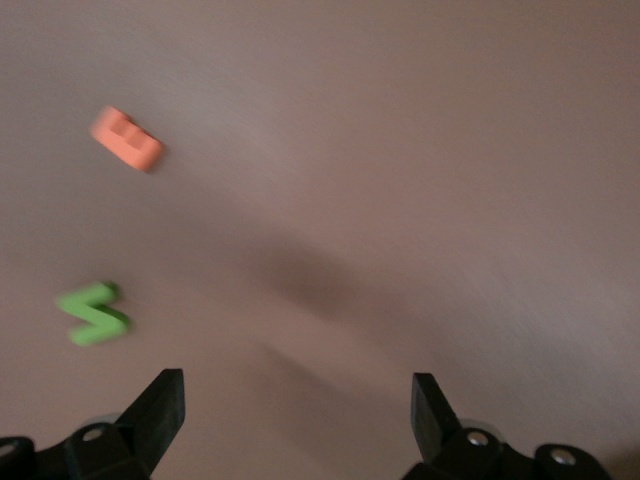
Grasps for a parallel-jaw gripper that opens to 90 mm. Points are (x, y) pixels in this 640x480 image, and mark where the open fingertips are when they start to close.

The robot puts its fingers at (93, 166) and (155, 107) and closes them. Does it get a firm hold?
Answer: Yes

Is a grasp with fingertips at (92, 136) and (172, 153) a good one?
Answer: No

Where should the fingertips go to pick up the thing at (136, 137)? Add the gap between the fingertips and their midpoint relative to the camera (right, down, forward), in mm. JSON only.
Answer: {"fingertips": [[92, 165], [154, 107]], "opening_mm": 49, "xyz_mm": [-112, -60, 216]}

